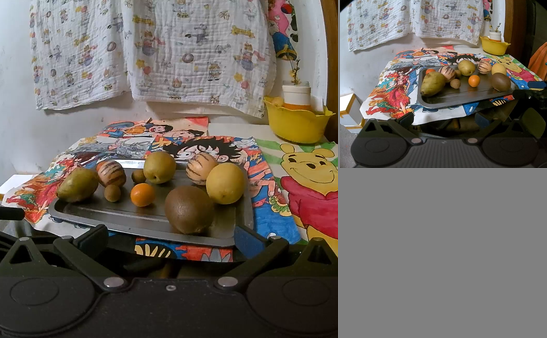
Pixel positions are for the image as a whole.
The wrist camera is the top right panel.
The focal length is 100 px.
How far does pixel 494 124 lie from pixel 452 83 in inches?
7.35

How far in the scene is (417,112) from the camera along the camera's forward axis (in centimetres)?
19.9

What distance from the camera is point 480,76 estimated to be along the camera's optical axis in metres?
0.321

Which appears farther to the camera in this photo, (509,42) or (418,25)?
(509,42)

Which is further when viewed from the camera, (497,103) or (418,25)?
(418,25)

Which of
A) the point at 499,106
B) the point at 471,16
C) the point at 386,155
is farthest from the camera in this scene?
the point at 471,16

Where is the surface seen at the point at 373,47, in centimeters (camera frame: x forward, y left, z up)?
(47.4, 48.7, 28.5)

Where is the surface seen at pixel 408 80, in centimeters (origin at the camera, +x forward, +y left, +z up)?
(30.8, 12.3, 3.1)

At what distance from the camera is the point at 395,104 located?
0.223 meters

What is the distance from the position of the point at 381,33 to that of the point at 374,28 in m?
0.062

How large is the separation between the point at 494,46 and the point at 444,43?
1.074 feet

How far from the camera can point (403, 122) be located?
10.2 centimetres

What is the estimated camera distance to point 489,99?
0.738ft

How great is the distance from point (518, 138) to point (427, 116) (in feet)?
0.560

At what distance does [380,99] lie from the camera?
0.219 m

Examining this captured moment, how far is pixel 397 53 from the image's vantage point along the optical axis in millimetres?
539

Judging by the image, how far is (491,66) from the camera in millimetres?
310

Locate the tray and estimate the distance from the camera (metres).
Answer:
[456, 102], 0.204 metres
